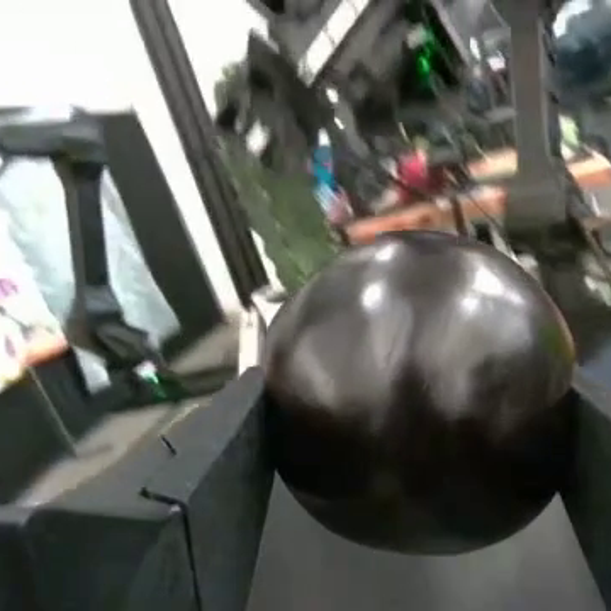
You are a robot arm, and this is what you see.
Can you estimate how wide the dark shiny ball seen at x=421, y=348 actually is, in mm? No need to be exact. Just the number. 49
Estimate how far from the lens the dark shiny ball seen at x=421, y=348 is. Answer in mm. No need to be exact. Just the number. 83
